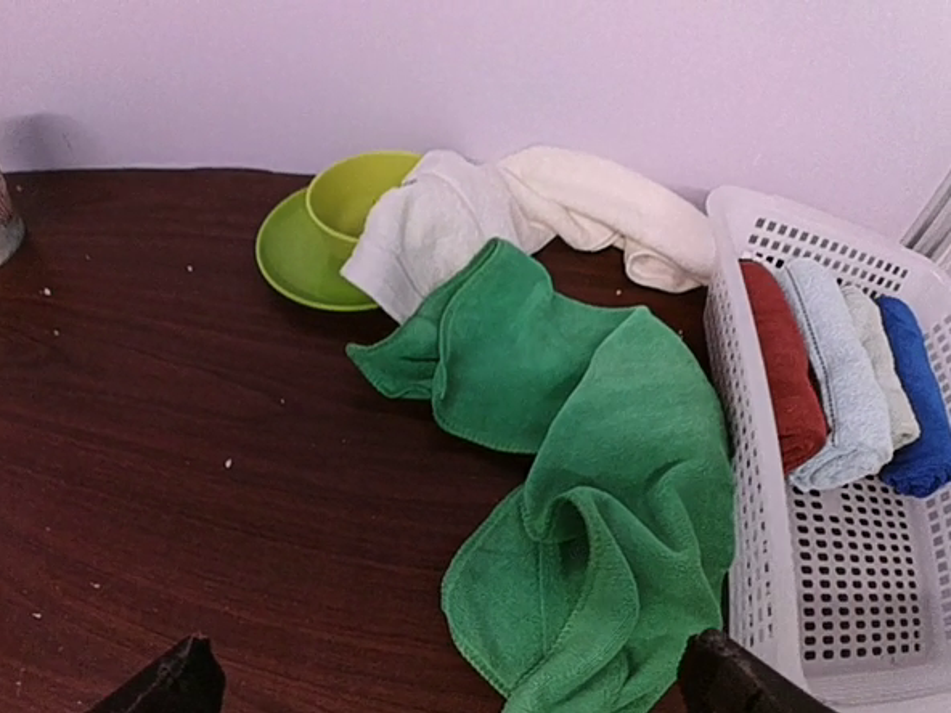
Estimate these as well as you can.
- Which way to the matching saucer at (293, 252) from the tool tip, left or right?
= left
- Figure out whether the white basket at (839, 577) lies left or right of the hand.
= right
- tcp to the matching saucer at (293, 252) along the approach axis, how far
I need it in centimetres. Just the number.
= 33.9
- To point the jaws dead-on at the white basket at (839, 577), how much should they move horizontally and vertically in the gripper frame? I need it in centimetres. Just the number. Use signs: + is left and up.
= (-26.1, -14.5)
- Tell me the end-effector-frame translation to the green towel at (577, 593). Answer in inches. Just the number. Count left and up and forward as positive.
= (-2.6, -4.6, 5.3)
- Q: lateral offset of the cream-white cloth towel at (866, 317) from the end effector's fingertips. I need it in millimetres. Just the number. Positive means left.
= -313
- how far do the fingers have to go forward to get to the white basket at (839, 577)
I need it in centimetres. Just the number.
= 14.4
